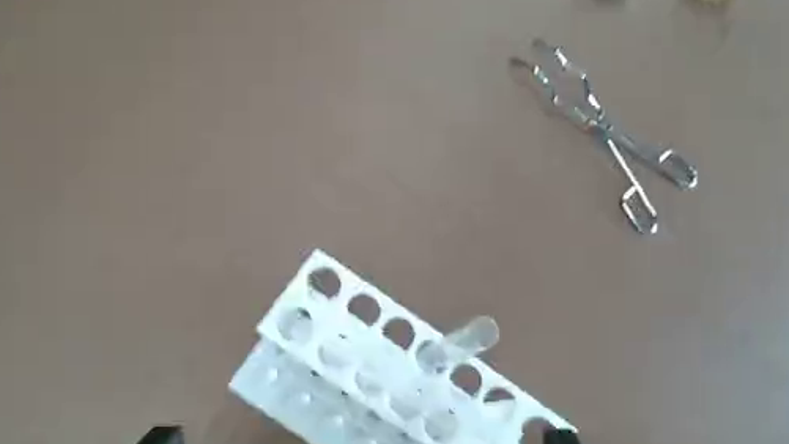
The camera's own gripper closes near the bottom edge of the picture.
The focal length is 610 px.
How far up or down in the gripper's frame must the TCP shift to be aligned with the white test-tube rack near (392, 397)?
Down: 8.2 centimeters.
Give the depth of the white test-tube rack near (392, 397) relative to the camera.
39.9 centimeters.
